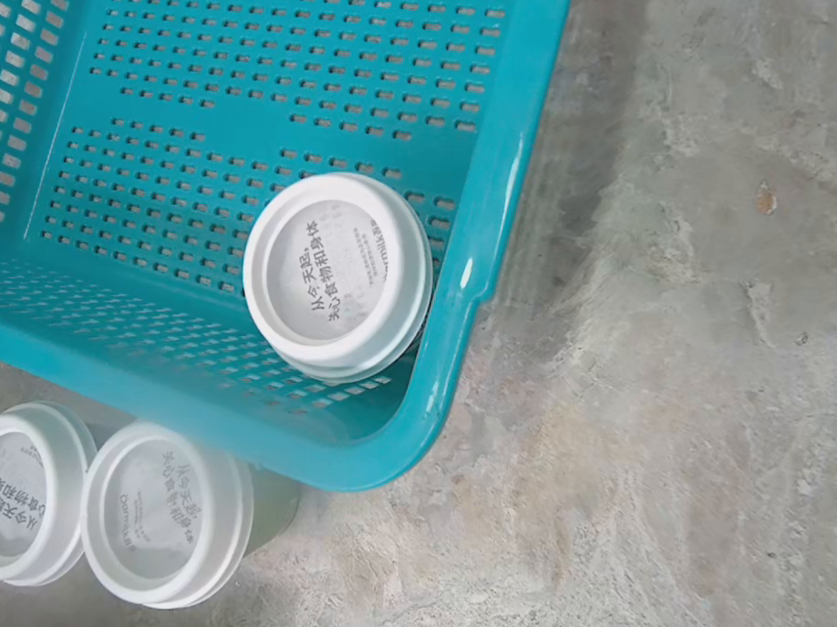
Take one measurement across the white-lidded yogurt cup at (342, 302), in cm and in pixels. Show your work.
Real size: about 7.1 cm
Opposite edges: (320, 175), (356, 379)
Size in the image = sqrt((356 - 320)^2 + (379 - 175)^2) = 207 px
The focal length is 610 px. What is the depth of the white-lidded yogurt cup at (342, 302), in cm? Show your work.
Distance from the camera = focal length * real size / size in the image = 610 * 7.1 / 207 = 20.9 cm
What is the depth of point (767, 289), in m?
0.25
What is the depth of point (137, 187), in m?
0.36
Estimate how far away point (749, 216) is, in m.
0.25
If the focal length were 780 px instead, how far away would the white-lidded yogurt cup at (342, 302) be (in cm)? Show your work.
Distance from the camera = focal length * real size / size in the image = 780 * 7.1 / 207 = 26.8 cm
